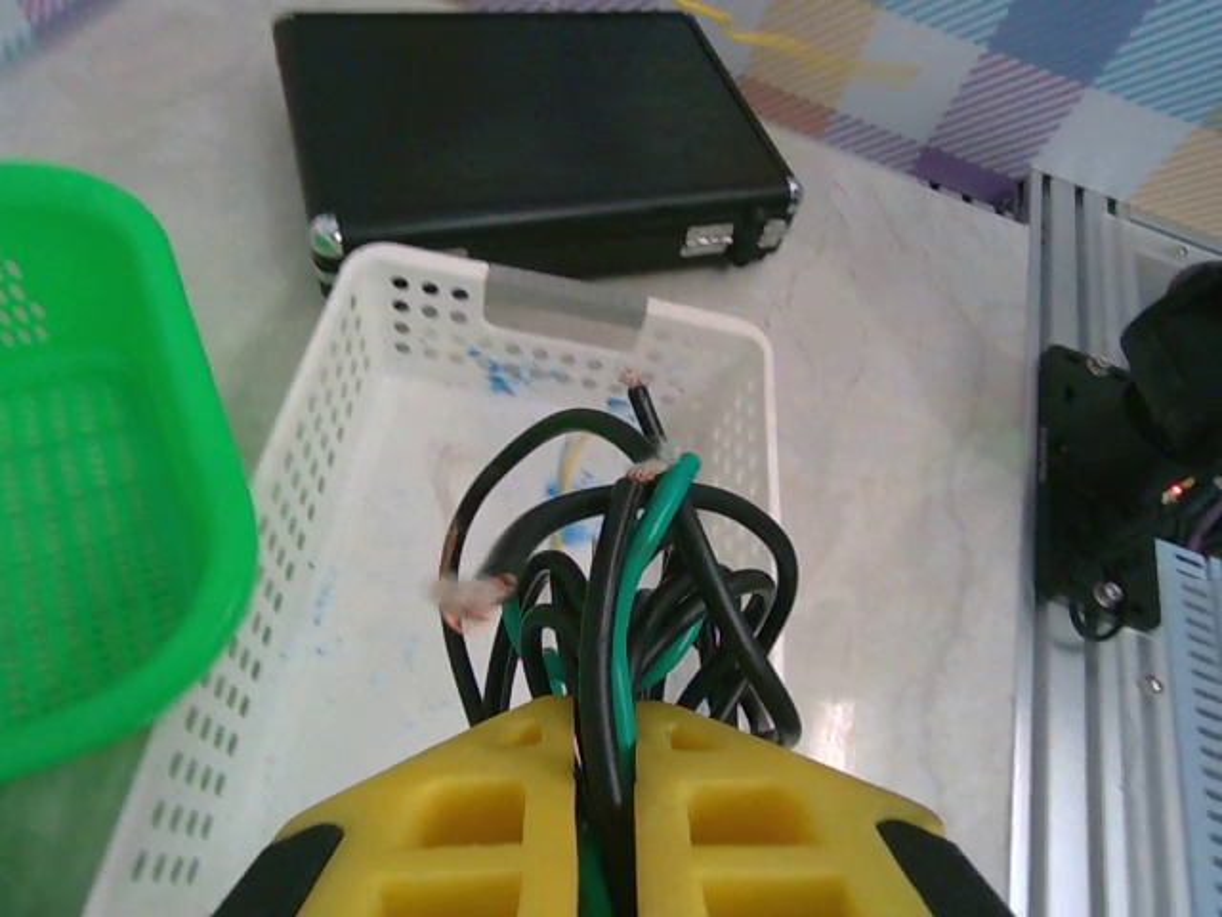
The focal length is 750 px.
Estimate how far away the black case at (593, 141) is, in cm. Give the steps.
True size ≈ 29.0 cm
Edge pixels: (297, 148), (768, 138)
Size in pixels = √((768 - 297)² + (148 - 138)²) = 471 px
Distance from the camera = focal length · true size / size in pixels = 750 · 29.0 / 471 = 46.2 cm
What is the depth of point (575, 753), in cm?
7.7
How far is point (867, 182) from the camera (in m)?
0.592
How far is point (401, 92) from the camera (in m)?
0.448
